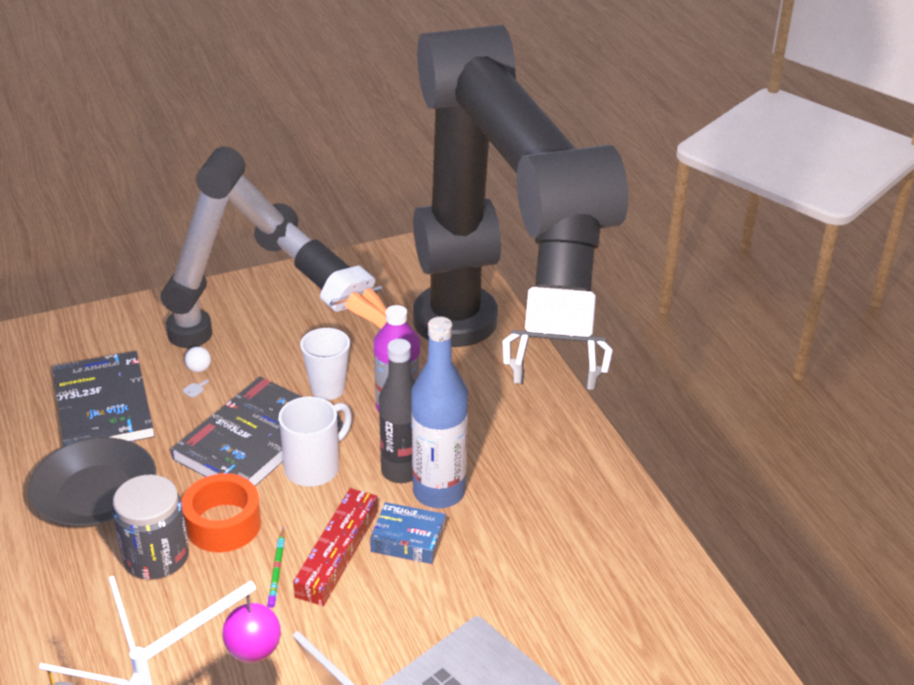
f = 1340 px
**am i right that the box at pixel (335,547) is further from camera than the ball at pixel (251,633)
(yes/no)**
Yes.

**distance camera the jar at pixel (150,527)
In metres, please. Digits only.**
1.72

**Am I right that pixel (672,104) is closer to the camera than the bottle at pixel (439,424), or not? (yes/no)**
No.

